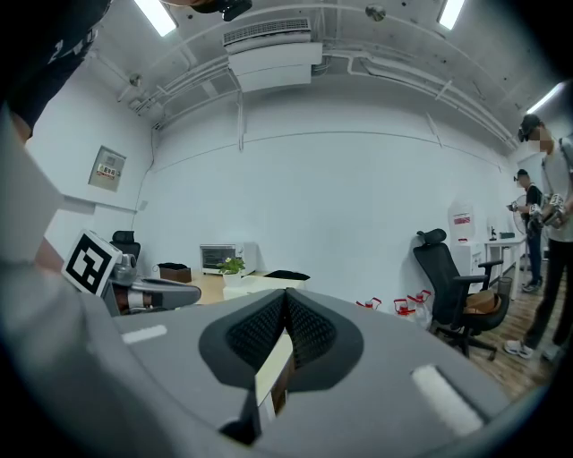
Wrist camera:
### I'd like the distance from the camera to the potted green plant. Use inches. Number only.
22.5

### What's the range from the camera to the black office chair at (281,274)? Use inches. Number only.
33.9

